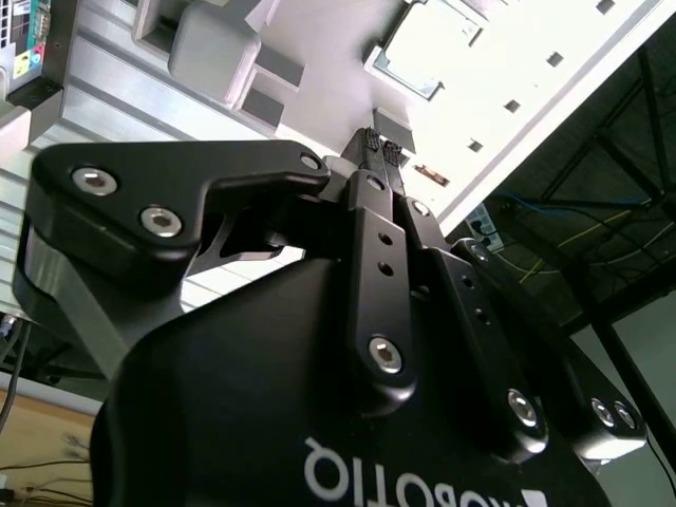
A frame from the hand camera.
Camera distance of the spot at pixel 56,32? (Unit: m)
0.272 m
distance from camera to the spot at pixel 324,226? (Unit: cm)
12.0 cm
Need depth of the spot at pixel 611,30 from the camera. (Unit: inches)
10.9 in
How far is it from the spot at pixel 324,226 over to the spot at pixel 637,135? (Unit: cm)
132.3 cm
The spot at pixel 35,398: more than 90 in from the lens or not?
no
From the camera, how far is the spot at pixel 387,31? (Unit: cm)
27.6 cm
